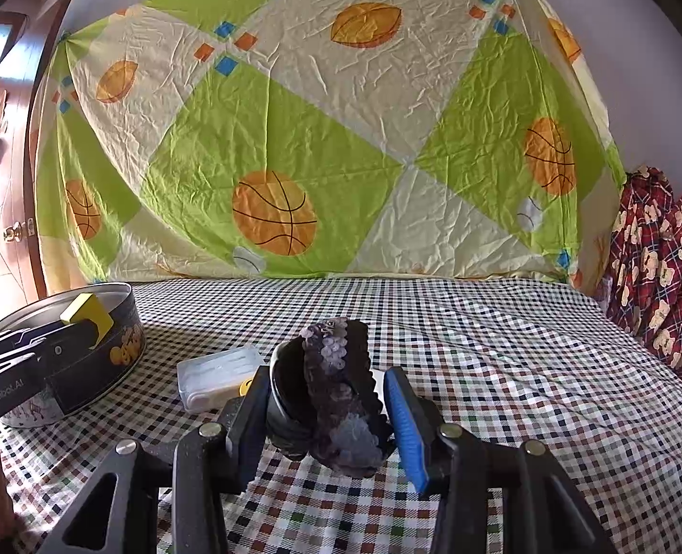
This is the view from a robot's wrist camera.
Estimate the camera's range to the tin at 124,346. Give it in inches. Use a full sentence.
In this image, the depth of the tin at 124,346 is roughly 9.3 inches.
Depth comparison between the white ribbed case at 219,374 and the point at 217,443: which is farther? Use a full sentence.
Out of the white ribbed case at 219,374 and the point at 217,443, the one further from the camera is the white ribbed case at 219,374.
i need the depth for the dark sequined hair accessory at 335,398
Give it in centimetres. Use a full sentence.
From the viewpoint of this photo, the dark sequined hair accessory at 335,398 is 9.7 centimetres away.
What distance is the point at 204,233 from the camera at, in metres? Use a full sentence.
The point at 204,233 lies at roughly 0.531 metres from the camera.
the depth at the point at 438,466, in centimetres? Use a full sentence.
From the viewpoint of this photo, the point at 438,466 is 6.0 centimetres away.
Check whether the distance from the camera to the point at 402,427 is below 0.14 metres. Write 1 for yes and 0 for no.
1
